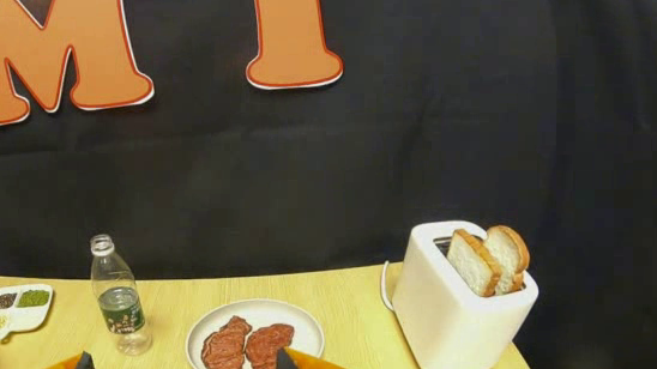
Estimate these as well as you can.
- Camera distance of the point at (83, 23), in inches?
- 19.3 in
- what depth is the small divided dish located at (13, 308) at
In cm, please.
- 50.9 cm
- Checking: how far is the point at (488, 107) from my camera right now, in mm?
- 704 mm
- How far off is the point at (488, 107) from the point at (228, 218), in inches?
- 22.4 in
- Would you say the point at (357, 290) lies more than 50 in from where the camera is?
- no
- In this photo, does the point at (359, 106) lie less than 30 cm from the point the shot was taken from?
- no
